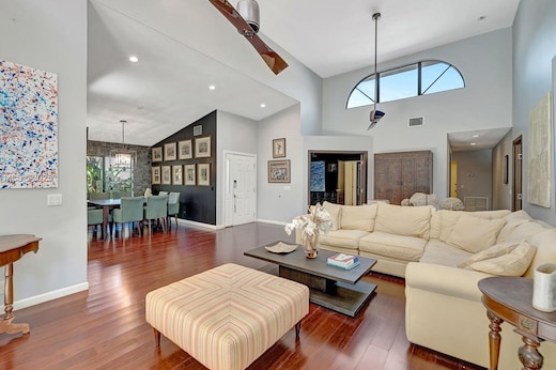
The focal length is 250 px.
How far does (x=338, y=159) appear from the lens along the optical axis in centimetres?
950

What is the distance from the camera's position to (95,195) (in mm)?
7011

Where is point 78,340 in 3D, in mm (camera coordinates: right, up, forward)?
(-1659, -1284, 1977)

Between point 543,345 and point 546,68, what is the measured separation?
118 inches

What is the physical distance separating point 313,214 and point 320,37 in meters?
4.48

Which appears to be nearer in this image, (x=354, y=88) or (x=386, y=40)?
(x=386, y=40)

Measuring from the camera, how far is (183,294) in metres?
1.90

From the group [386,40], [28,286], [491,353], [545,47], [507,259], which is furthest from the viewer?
[386,40]

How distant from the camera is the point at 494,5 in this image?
4.75m

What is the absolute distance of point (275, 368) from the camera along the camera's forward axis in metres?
1.82

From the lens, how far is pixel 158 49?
12.8ft

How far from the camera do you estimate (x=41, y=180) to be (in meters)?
2.41

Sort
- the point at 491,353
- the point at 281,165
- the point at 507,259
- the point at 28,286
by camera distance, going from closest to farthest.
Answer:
1. the point at 491,353
2. the point at 507,259
3. the point at 28,286
4. the point at 281,165

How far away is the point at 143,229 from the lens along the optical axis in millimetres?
6288

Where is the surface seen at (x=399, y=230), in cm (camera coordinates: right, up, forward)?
(182, -68, 401)

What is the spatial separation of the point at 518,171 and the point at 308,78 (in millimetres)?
5024

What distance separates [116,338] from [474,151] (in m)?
11.9

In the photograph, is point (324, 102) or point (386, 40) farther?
point (324, 102)

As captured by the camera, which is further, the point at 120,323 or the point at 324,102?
the point at 324,102

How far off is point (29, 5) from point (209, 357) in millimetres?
3631

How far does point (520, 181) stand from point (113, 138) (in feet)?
32.8

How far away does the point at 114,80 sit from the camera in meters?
4.53

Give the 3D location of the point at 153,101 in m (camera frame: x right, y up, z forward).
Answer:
(-2.94, 1.98, 5.59)
